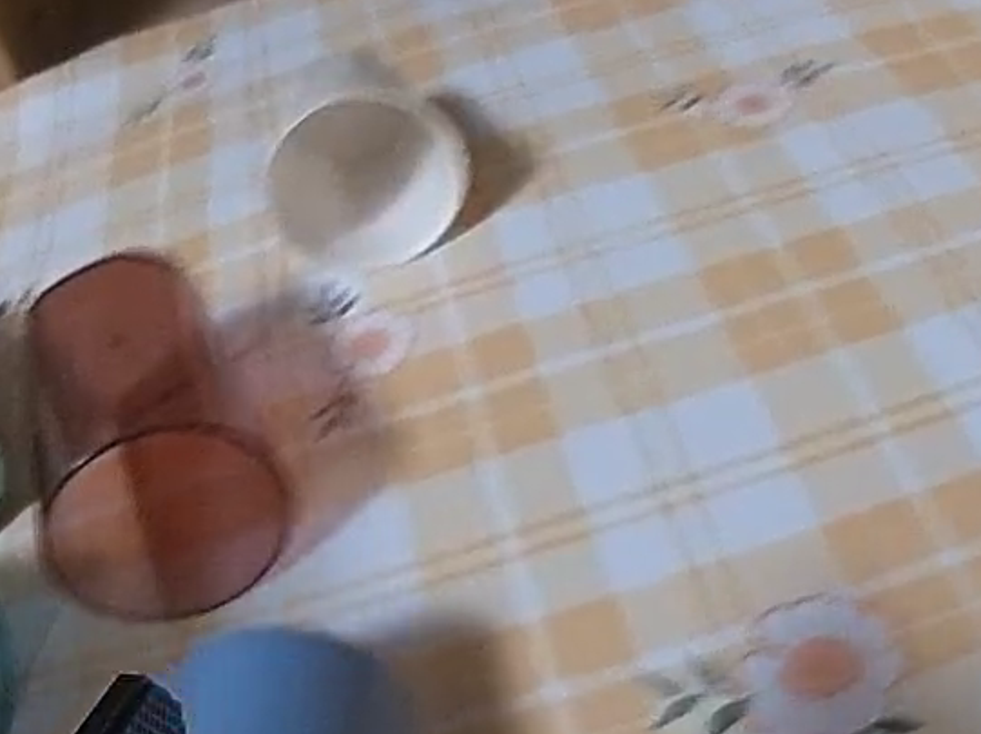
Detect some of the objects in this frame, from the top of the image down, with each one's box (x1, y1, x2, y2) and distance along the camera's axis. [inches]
white cup: [267, 54, 471, 272], 15.0 in
transparent brown cup: [27, 254, 292, 622], 10.8 in

